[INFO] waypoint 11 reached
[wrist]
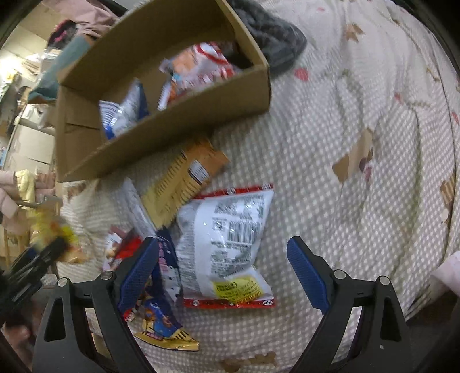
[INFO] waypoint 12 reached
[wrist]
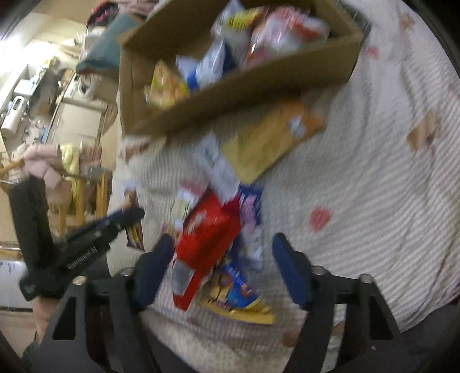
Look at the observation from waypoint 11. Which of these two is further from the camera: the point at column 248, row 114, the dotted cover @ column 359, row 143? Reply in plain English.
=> The farther one is the point at column 248, row 114.
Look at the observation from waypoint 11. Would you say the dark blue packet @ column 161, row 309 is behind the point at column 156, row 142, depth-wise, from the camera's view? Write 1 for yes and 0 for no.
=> 0
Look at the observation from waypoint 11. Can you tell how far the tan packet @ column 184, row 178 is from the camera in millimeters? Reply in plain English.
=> Close to 167 mm.
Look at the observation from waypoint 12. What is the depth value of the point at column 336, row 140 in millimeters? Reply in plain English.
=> Roughly 137 mm from the viewpoint.
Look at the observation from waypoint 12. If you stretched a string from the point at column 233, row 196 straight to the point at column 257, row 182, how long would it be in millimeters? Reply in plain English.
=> Roughly 30 mm.
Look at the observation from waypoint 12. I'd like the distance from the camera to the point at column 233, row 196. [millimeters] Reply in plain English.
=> It's 185 mm away.
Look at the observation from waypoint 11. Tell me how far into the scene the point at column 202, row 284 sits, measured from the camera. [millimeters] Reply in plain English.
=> 125 mm from the camera.
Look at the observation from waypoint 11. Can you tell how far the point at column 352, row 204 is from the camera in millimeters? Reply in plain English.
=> Somewhere near 126 mm.
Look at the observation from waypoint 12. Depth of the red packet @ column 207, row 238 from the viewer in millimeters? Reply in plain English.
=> I'd say 140 mm.
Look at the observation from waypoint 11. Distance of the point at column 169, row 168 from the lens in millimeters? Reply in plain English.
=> 182 mm from the camera.
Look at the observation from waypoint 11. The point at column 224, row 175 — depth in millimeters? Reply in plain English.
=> It's roughly 167 mm from the lens.
